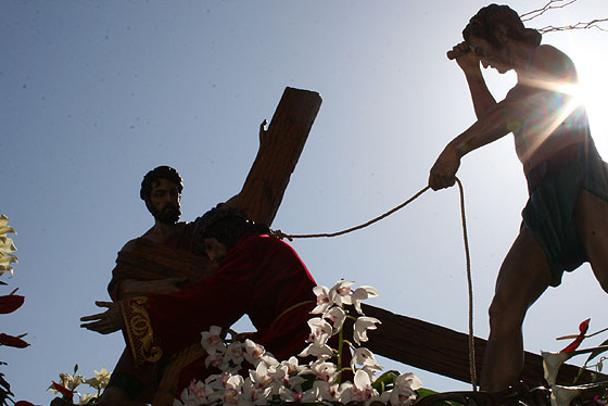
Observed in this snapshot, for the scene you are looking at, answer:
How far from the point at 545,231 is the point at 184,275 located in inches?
96.2

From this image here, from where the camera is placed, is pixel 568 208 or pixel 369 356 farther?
pixel 568 208

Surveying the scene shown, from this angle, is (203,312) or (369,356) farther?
(203,312)

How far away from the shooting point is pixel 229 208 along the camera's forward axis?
5642 mm

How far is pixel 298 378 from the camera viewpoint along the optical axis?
3.80 m

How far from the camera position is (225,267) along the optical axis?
5.02 m

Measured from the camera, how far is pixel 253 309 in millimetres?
4995

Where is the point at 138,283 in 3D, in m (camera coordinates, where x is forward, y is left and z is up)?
(5.98, 1.07, -0.52)

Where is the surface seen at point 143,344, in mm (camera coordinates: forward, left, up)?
(4629, 800, -708)

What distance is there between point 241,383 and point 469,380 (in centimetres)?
224

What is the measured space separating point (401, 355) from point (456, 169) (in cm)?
144

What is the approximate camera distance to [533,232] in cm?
477

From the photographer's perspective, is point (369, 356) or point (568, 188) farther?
point (568, 188)

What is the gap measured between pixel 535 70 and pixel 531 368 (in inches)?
69.3

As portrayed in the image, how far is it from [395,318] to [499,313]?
3.99 feet

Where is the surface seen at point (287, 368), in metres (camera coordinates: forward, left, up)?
(3.83, 0.07, -0.68)

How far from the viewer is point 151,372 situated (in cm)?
562

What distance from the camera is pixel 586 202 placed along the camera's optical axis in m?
4.61

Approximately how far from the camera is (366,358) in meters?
3.88

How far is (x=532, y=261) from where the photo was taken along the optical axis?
4.72m

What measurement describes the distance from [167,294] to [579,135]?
2325 mm
